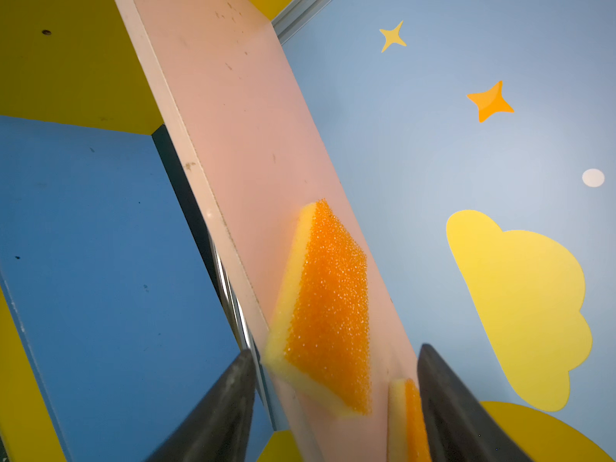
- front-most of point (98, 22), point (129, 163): point (98, 22)
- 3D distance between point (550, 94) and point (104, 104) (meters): 0.580
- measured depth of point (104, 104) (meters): 0.340
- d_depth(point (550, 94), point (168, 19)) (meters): 0.147
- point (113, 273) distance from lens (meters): 0.338
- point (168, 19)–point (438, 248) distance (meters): 0.391
